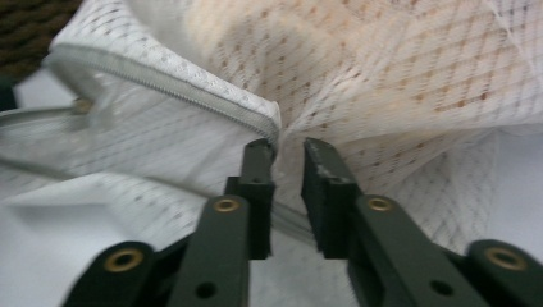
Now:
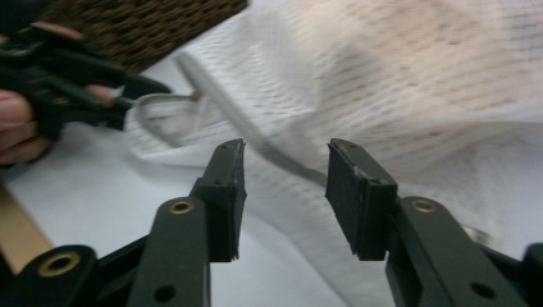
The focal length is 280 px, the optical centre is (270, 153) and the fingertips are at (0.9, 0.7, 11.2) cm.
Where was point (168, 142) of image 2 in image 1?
[47, 175]
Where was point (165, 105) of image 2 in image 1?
[33, 125]
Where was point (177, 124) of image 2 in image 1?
[53, 150]
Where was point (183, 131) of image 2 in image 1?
[67, 157]
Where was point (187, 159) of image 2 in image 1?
[80, 193]
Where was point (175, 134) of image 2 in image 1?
[54, 163]
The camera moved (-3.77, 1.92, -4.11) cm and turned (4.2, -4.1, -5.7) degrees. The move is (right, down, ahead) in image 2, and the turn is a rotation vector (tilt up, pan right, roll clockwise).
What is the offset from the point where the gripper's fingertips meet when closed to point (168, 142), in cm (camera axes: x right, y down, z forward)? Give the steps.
Match in image 1: (47, 175)
Lens distortion: small
Corrected for the turn = (47, 175) rotated by (-4.2, 4.1, 5.7) degrees = (75, 174)
Disparity in x = 75 - 168 = -93 px
Pixels from centre = 75 - 270 = -195 px
Depth = (focal length * move right - pixels from centre * move ahead) / disparity = (280 * (-3.77) - (-195) * (-4.11)) / (-93) = (-1055.6 - 801.45) / (-93) = -1857.05 / (-93) = 20.0 cm
Right of the camera = (x - centre x) * depth / focal length = (168 - 270) * 20.0 / 280 = -7.3 cm
Down from the camera = (y - centre y) * depth / focal length = (142 - 153) * 20.0 / 280 = -0.8 cm
From the fingertips = (right, down, depth) - fingertips = (-7.3, -0.8, 20.0) - (0.9, 0.7, 11.2) = (-8.2, -1.5, 8.8) cm
Would closing now pinch that exact spot? no
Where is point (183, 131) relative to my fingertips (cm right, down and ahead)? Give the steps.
Match in image 1: (67, 157)
Lens distortion: small
Corrected for the turn = (67, 157) rotated by (-4.2, 4.1, 5.7) degrees = (95, 159)
Disparity in x = 95 - 183 = -88 px
Pixels from centre = 95 - 270 = -175 px
Depth = (focal length * move right - pixels from centre * move ahead) / disparity = (280 * (-3.77) - (-175) * (-4.11)) / (-88) = (-1055.6 - 719.25) / (-88) = -1774.85 / (-88) = 20.2 cm
Right of the camera = (x - centre x) * depth / focal length = (183 - 270) * 20.2 / 280 = -6.3 cm
Down from the camera = (y - centre y) * depth / focal length = (131 - 153) * 20.2 / 280 = -1.6 cm
From the fingertips = (right, down, depth) - fingertips = (-6.3, -1.6, 20.2) - (0.9, 0.7, 11.2) = (-7.2, -2.3, 9.0) cm
Would closing now pinch that exact spot? no
